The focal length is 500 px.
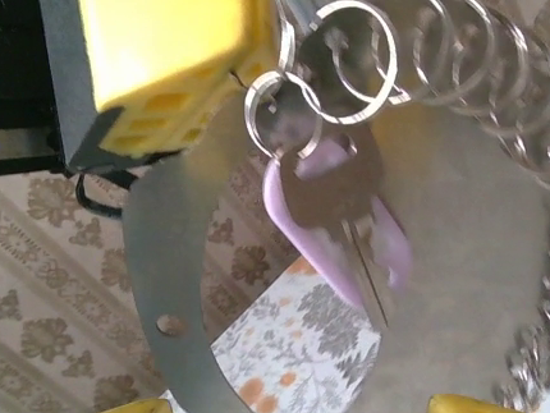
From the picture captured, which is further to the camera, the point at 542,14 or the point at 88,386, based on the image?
the point at 88,386

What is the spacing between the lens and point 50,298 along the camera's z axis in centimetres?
68.6

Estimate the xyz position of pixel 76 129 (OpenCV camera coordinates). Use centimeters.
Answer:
(-4.9, -1.9, 12.6)

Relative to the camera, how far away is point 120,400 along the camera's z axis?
0.754m

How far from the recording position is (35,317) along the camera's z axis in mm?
682

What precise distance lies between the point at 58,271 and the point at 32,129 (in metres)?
0.581

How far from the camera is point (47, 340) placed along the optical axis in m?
0.693

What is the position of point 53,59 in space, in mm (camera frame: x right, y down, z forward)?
(-56, -37, 130)

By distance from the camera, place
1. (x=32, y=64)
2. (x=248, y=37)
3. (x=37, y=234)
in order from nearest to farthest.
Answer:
(x=248, y=37)
(x=32, y=64)
(x=37, y=234)

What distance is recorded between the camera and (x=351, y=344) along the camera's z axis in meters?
0.567

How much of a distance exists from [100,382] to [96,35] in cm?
72.9

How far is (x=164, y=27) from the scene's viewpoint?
0.105 metres

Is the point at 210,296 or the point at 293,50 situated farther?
the point at 210,296

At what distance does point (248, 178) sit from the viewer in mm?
787

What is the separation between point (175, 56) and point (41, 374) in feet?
2.351

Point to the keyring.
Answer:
(471, 281)

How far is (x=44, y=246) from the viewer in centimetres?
67.3

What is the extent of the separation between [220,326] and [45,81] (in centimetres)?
69.4
